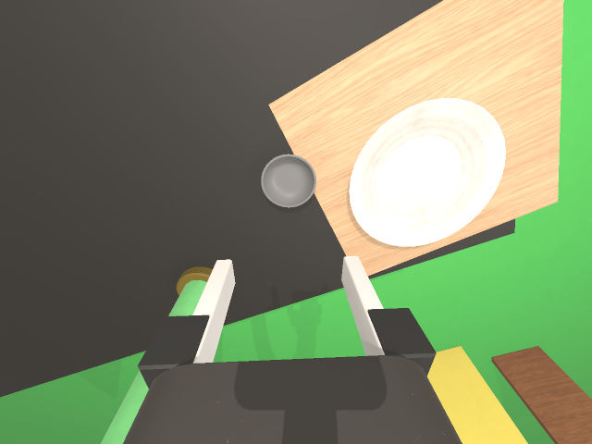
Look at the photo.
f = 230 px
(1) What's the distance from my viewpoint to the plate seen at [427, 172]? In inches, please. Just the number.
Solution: 14.2
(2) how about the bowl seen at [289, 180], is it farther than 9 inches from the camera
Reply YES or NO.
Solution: YES
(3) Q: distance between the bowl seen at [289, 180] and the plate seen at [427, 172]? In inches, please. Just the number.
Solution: 8.5
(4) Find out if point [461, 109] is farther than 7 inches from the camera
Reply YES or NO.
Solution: YES
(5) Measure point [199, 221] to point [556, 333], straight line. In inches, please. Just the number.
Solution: 103.7
